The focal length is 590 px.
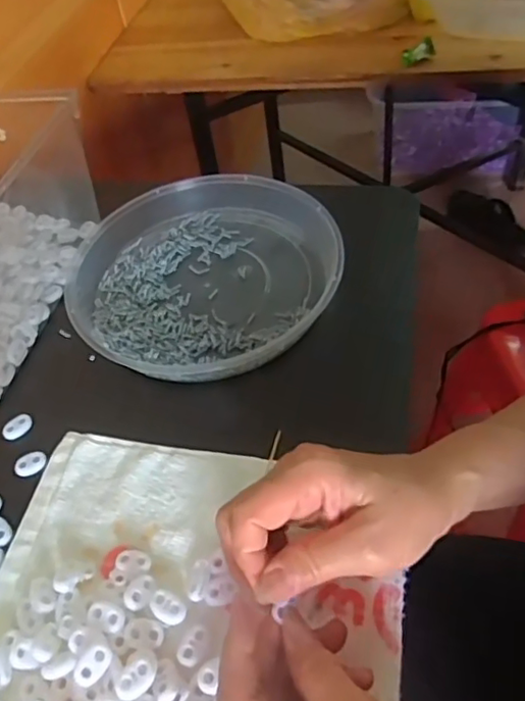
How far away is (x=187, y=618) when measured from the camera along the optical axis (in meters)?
0.359

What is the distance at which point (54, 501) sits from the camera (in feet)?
1.353

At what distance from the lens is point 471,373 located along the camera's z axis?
88.8cm

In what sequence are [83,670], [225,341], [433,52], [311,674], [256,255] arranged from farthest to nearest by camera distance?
1. [433,52]
2. [256,255]
3. [225,341]
4. [83,670]
5. [311,674]

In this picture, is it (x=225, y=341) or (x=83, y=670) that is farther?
(x=225, y=341)

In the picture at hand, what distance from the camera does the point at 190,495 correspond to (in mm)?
406

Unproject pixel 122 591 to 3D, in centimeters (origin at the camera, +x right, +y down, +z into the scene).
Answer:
(-8.4, 14.0, 36.4)

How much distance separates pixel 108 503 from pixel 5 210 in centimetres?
36.1

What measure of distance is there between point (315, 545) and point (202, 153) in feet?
3.386

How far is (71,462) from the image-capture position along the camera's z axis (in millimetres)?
427

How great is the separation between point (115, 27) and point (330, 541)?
96.1 centimetres

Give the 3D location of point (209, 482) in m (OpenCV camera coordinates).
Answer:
(-0.036, 0.086, 0.407)

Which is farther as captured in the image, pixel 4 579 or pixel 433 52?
pixel 433 52

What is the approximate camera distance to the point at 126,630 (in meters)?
0.353

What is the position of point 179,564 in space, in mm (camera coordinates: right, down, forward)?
(-52, 130, 381)

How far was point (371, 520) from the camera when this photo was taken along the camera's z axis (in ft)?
1.002

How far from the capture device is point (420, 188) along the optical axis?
157.2 cm

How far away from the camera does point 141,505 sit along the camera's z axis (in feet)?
1.333

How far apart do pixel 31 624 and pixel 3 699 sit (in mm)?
37

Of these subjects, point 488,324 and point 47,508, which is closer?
point 47,508

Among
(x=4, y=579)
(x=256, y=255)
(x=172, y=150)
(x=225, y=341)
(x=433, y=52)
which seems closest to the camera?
(x=4, y=579)

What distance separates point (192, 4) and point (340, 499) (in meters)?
1.000

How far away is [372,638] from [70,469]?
0.719ft
